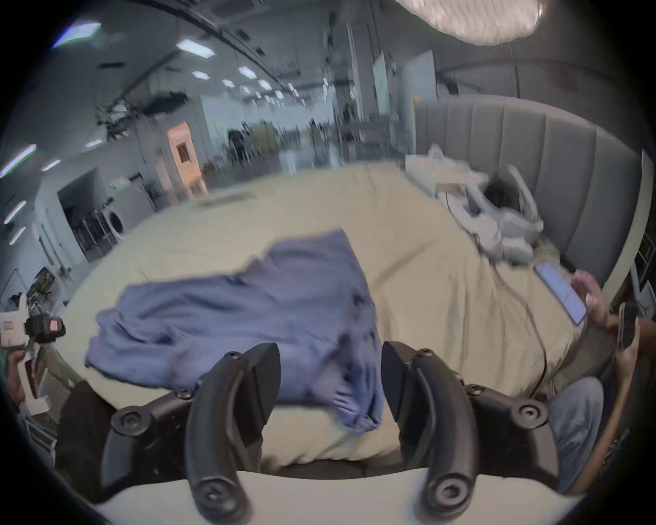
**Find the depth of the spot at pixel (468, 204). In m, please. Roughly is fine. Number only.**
0.44

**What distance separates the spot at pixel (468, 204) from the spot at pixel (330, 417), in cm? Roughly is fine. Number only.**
58

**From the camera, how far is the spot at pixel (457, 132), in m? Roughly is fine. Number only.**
0.54

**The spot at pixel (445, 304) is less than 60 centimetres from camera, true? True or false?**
true

